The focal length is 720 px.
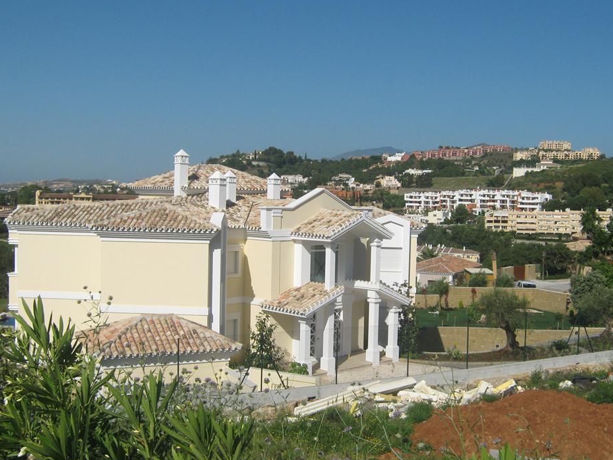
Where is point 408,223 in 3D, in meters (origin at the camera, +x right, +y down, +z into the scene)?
(3.68, -0.23, 26.08)

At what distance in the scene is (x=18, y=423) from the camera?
5.31 meters

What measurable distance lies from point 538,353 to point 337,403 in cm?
992

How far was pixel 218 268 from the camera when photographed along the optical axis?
1849 centimetres

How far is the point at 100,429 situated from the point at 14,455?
0.64m

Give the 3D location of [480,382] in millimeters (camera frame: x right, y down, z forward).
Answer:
(4001, 3513, 16545)

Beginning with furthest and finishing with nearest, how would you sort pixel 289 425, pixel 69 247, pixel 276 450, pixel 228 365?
1. pixel 69 247
2. pixel 228 365
3. pixel 289 425
4. pixel 276 450

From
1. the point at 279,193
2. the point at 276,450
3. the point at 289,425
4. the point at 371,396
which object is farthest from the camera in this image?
the point at 279,193

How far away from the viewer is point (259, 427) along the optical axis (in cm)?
893

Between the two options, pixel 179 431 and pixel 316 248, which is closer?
pixel 179 431

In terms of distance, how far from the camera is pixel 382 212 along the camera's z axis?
2678 cm

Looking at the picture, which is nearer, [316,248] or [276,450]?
[276,450]

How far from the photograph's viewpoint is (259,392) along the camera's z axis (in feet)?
46.0

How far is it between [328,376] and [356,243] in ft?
18.4

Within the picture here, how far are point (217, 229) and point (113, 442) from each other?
13.1 metres

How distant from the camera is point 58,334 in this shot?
6284 mm

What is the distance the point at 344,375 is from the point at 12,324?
391 inches

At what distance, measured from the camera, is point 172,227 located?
1806cm

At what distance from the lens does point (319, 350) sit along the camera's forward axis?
19972 mm

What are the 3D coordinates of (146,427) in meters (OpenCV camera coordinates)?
(-1.17, 1.44, 5.27)

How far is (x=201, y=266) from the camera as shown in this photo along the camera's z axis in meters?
18.2

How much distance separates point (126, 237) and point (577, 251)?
5310 cm

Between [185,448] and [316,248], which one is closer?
[185,448]
